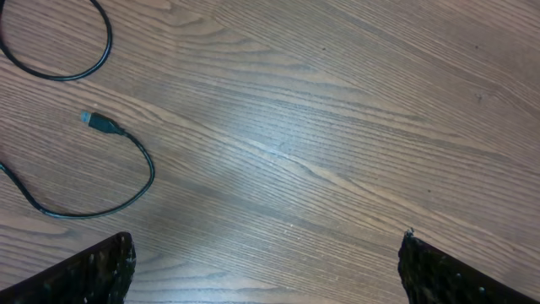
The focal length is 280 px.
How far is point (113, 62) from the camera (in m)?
0.312
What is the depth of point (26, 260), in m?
0.292
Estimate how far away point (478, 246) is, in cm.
41.5
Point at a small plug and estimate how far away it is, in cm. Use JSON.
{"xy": [99, 122], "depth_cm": 29.9}
